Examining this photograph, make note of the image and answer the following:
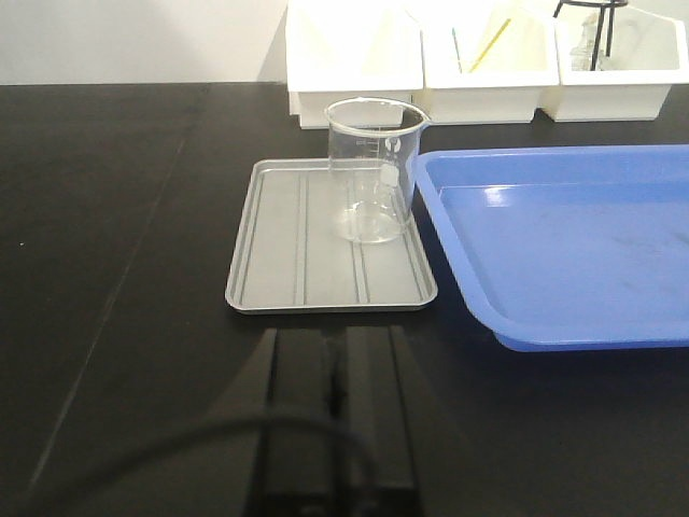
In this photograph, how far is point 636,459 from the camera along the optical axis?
267 millimetres

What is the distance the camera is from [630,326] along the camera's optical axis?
0.304 metres

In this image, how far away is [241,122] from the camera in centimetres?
66.8

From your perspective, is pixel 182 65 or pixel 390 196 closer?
pixel 390 196

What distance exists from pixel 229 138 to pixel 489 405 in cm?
44.0

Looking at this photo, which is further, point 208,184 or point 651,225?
point 208,184

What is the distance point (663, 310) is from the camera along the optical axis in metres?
0.361

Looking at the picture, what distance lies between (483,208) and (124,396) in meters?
0.327

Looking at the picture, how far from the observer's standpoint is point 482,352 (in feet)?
1.079

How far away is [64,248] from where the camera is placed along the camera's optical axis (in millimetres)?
429

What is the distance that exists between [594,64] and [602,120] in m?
0.072

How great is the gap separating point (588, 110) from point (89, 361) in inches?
24.01

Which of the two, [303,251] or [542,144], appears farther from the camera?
[542,144]

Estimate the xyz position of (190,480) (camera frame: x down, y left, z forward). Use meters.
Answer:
(0.030, 0.017, 0.065)

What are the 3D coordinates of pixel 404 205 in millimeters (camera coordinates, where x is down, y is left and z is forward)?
(-23, -56, 419)

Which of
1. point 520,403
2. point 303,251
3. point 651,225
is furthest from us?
point 651,225

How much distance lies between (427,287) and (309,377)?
29.2 centimetres

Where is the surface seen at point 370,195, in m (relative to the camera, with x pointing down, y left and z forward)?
(-0.029, -0.028, 0.400)

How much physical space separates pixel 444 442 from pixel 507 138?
0.595 meters

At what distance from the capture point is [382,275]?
394mm

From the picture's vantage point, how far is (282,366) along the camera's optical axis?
0.319 ft

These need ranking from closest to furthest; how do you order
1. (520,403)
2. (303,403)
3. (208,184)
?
(303,403) < (520,403) < (208,184)

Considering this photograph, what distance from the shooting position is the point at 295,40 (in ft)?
2.002
